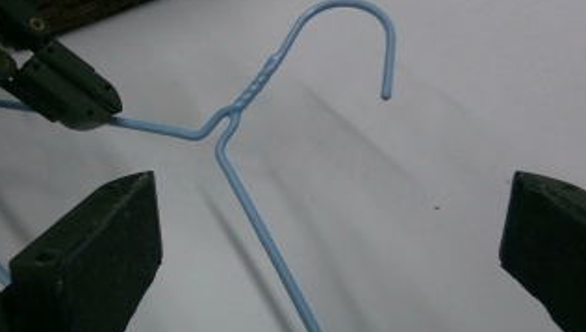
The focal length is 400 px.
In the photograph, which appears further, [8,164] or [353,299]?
[8,164]

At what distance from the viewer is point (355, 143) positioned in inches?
8.82

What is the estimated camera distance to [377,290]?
0.571ft

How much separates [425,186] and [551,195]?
0.124 metres

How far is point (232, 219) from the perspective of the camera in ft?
0.655

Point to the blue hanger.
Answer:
(238, 108)

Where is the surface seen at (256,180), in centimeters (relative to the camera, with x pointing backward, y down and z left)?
(-21.3, 0.8, 1.9)

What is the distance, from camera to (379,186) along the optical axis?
0.206 metres

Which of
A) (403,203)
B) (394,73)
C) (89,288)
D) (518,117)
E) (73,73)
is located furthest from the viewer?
(394,73)

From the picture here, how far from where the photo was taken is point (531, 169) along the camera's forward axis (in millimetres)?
207

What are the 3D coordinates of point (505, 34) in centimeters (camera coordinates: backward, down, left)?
(-27.4, -9.0, -14.6)

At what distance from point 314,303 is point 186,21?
0.769ft

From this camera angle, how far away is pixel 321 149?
22.3 cm

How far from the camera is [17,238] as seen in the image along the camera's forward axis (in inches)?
7.87

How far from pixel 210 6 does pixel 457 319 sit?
278 mm

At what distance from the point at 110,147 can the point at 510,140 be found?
0.741 feet

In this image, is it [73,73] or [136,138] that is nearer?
[73,73]

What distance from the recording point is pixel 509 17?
0.936 feet
